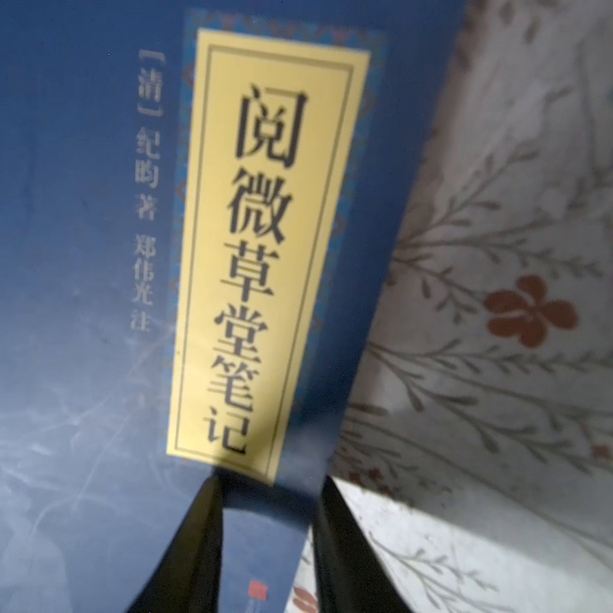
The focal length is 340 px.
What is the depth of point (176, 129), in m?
0.063
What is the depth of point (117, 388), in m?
0.086
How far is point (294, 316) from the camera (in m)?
0.071
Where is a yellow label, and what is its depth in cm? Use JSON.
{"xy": [278, 92], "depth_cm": 5.7}
